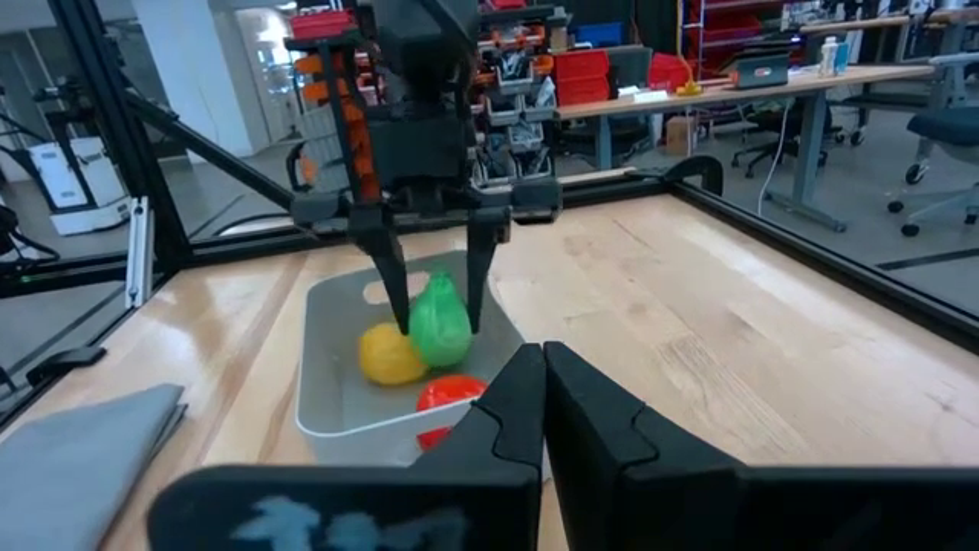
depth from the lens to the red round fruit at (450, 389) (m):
0.287
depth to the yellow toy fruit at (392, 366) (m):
0.362
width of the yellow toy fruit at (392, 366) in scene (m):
0.043
